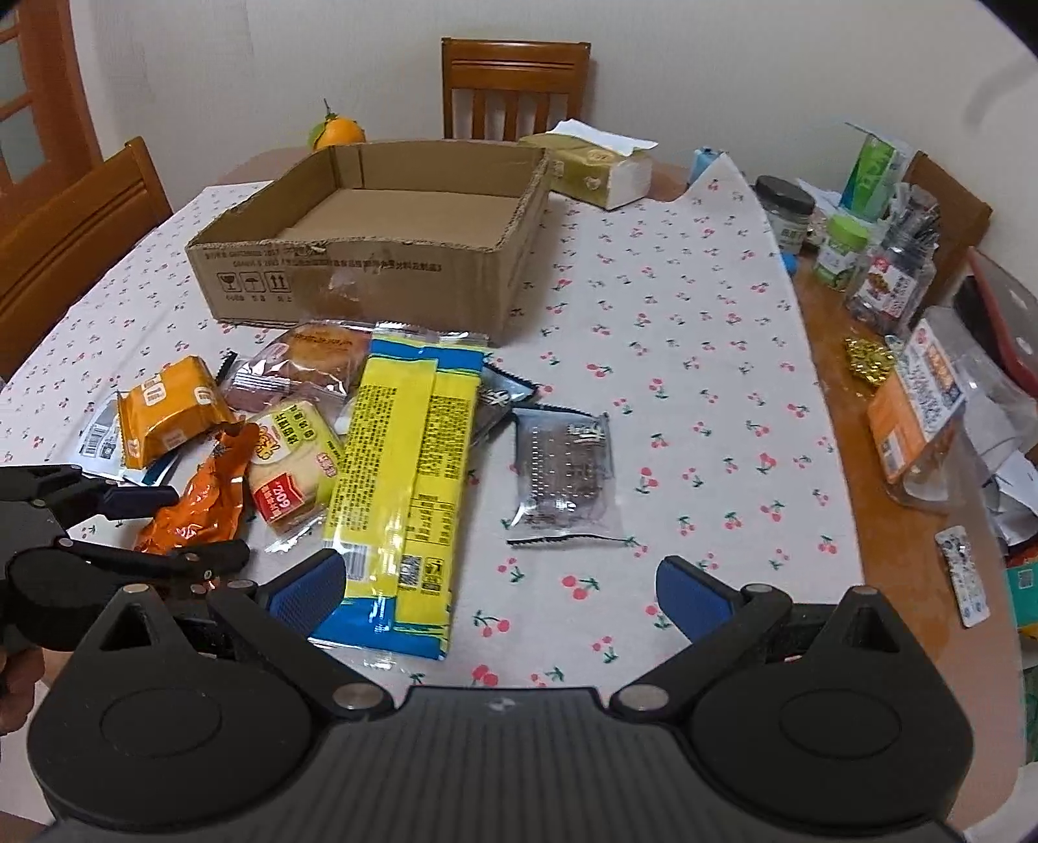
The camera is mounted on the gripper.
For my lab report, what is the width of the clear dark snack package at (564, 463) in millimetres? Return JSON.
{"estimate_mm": 53}

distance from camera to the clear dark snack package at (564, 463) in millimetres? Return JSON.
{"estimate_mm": 256}

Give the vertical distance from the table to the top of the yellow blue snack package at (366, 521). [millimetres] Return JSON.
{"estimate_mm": 38}

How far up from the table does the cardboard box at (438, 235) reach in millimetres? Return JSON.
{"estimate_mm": 80}

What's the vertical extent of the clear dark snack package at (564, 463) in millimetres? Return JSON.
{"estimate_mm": 17}

